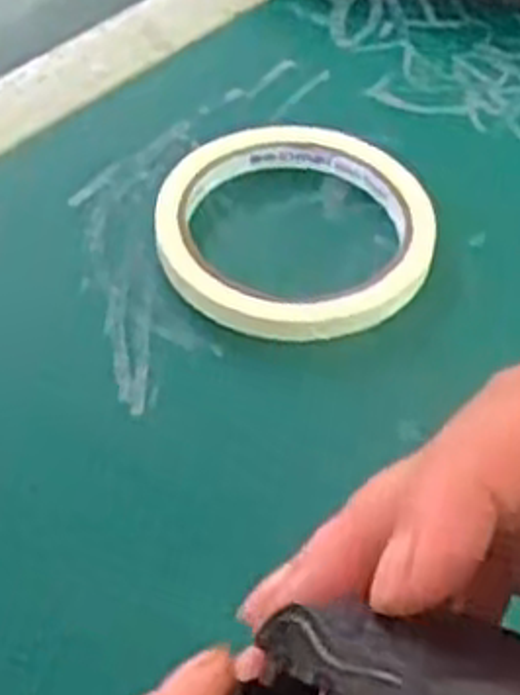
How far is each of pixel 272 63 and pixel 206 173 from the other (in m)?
0.077

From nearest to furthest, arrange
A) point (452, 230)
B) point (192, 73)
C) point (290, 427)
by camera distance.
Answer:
point (290, 427) < point (452, 230) < point (192, 73)

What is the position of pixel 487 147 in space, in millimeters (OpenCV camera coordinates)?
(88, -77, 490)

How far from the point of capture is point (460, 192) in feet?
1.535

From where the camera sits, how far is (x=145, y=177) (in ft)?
1.537

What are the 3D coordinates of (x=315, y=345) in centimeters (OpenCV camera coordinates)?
(1.8, -0.1, 41.9)

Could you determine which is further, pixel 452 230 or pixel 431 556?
pixel 452 230

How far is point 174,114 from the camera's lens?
0.491 meters

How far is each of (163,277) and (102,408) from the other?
0.058 metres

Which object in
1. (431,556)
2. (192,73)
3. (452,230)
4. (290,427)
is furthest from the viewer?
(192,73)

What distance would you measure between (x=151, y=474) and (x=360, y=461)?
0.063m

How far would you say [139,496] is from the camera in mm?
383

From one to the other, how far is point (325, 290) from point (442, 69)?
0.449 feet

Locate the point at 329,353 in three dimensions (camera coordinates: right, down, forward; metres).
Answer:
(0.023, 0.002, 0.418)

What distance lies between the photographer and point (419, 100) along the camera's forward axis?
503mm

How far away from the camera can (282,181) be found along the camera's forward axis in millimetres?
470

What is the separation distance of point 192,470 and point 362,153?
146mm

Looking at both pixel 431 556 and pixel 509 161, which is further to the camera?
pixel 509 161

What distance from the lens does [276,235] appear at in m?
0.452

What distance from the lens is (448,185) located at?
0.469 meters

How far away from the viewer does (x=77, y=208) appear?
0.457m

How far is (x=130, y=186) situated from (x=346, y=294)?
9.6cm
